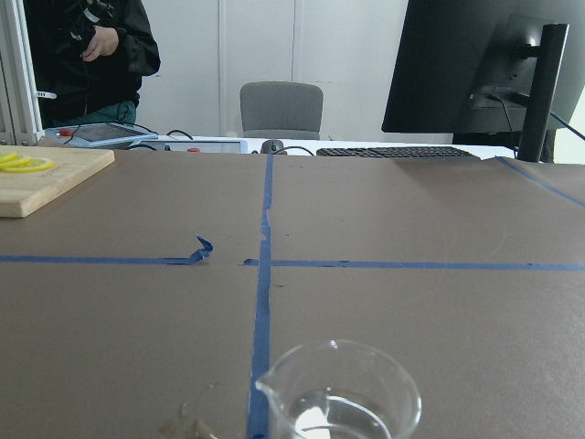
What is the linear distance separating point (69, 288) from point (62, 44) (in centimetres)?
145.3

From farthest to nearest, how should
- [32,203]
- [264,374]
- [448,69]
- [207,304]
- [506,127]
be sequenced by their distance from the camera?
[506,127] → [448,69] → [32,203] → [207,304] → [264,374]

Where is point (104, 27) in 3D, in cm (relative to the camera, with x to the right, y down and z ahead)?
(-65.7, -66.2, 146.8)

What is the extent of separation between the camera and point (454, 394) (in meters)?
0.222

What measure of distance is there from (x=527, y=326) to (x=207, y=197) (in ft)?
1.154

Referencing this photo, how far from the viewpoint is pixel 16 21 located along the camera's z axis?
0.606m

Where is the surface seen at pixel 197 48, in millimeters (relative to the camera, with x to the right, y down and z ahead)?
(-543, -964, 2397)

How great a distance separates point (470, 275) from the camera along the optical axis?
1.143ft

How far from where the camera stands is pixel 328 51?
246.4 cm

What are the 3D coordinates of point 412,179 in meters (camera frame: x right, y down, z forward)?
(0.173, -0.056, 0.615)

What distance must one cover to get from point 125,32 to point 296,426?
1652 millimetres

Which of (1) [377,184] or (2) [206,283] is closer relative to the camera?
(2) [206,283]

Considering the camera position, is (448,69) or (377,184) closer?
(377,184)

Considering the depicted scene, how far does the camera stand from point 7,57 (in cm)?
61.8

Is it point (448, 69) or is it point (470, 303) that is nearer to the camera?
point (470, 303)

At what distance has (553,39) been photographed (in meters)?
0.732

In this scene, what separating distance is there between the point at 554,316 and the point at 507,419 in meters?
0.120

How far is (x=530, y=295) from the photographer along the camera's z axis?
321 millimetres

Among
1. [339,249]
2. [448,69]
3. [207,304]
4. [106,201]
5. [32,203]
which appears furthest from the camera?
[448,69]

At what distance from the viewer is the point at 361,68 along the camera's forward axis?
2.513 metres

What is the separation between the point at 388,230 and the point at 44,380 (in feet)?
1.049

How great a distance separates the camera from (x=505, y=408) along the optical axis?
0.706 feet

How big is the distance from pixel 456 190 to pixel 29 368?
518mm
